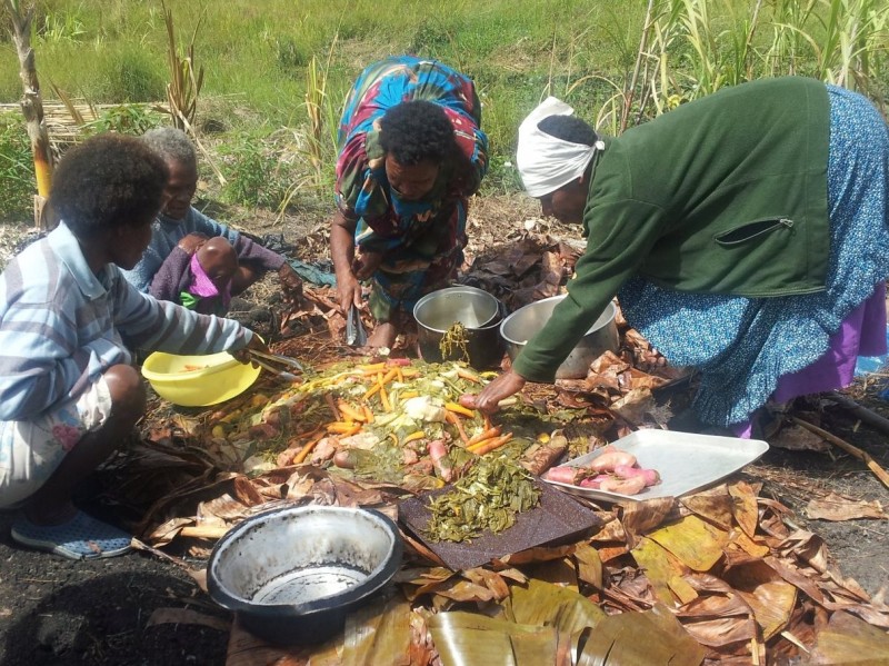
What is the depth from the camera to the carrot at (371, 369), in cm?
393.7
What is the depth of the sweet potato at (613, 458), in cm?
306.1
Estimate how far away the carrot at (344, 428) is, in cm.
353.7
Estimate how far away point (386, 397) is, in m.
3.660
